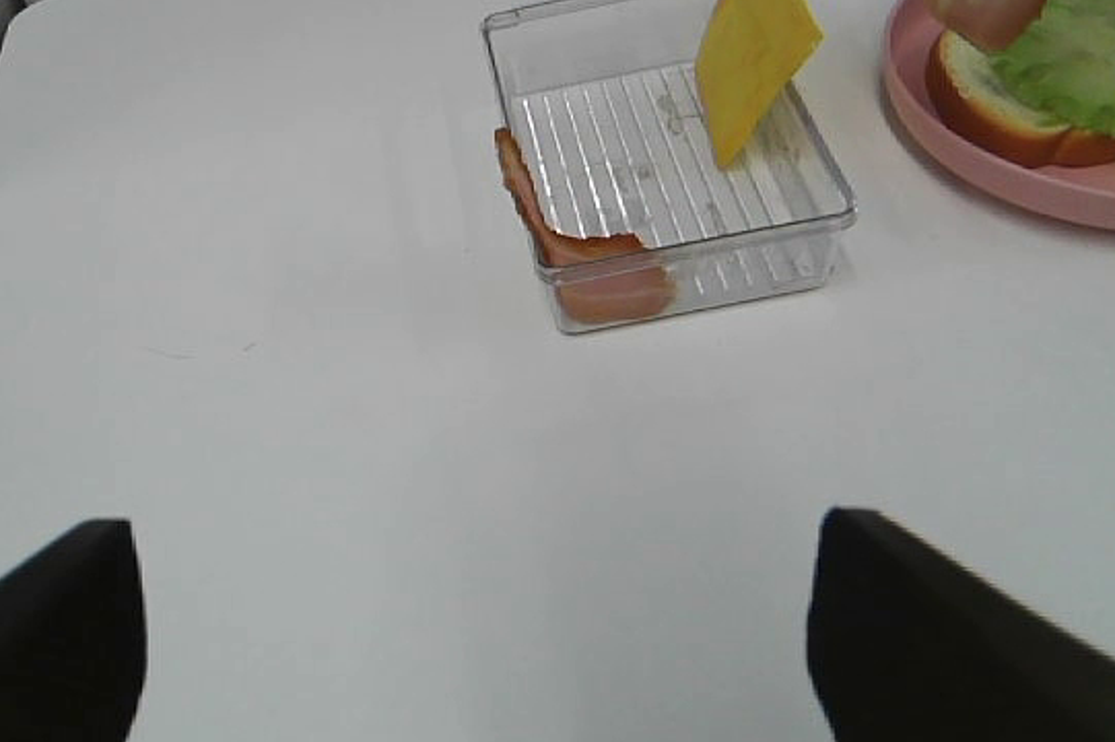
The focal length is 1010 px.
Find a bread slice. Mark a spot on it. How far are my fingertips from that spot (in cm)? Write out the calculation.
Where the fingertips would meet: at (473, 584), depth ≈ 12.1 cm
Bread slice: at (969, 99), depth ≈ 47.6 cm
Forward = object depth − fingertip depth = 47.6 − 12.1 = 35.5 cm
Right of the fingertips ≈ 23.0 cm
Down from the fingertips ≈ -13.2 cm
Total distance = √(forward² + right² + down²) = √(35.5² + 23.0² + (-13.2)²) = 44.3 cm
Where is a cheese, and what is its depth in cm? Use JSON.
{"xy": [759, 38], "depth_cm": 48.2}
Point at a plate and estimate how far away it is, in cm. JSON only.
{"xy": [1089, 196], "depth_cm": 42.7}
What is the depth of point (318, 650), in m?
0.374
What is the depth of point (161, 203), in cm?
54.5
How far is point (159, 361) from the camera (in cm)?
47.5
